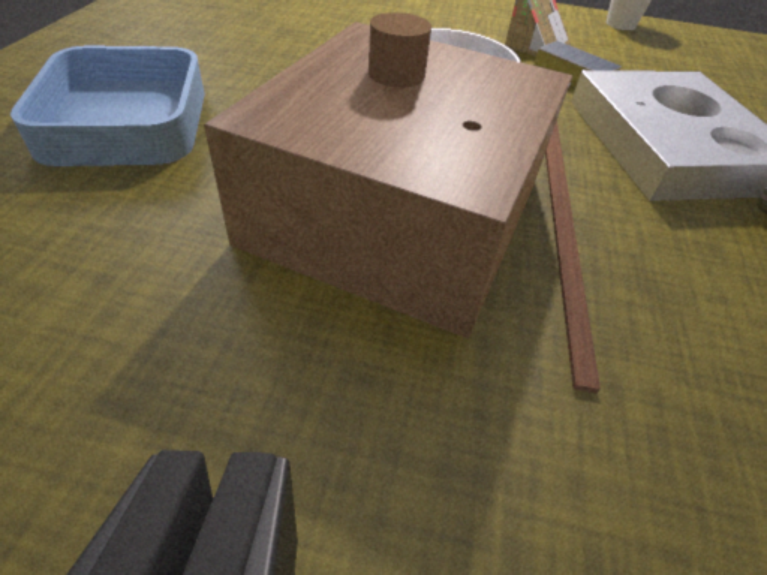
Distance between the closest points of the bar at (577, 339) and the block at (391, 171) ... 0.4 inches
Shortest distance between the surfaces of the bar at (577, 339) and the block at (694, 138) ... 0.8 inches
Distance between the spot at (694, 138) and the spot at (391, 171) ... 10.0 inches
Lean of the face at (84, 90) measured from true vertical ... 88 deg
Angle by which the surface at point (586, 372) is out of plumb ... 90 deg
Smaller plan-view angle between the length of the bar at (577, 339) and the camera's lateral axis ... 81 deg
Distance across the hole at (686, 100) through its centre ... 2.0 inches
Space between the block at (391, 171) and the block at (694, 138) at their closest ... 2.9 inches
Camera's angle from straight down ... 43 deg
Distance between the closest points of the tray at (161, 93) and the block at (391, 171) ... 3.0 inches
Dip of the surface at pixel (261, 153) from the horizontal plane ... 90 deg
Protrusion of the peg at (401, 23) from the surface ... 1.0 inches
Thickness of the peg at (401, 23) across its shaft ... 1.2 inches
